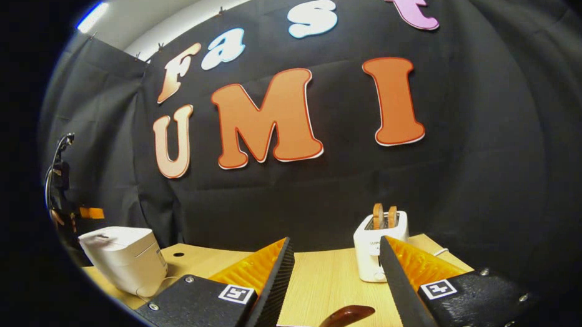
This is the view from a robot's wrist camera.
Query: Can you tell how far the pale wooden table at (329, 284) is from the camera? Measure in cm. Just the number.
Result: 41.7
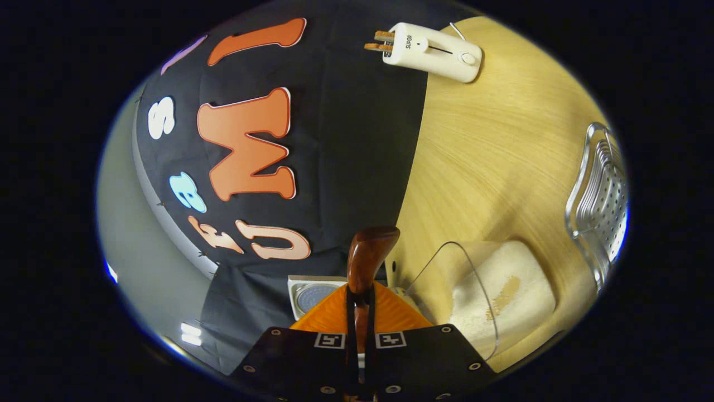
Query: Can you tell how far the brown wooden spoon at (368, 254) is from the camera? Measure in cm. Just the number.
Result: 10.5
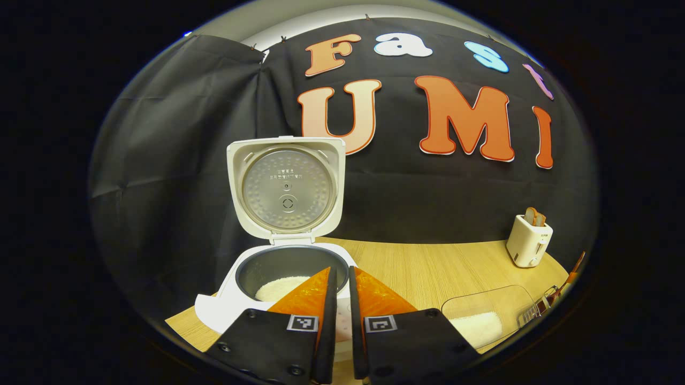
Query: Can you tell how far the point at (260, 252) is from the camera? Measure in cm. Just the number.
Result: 33.1
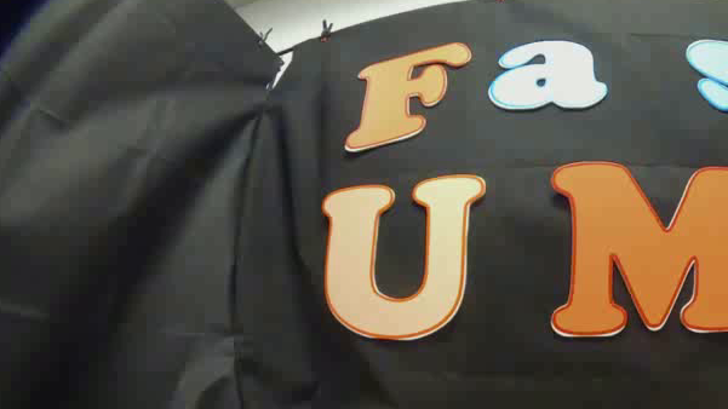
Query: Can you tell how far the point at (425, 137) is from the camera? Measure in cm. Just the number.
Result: 79.4
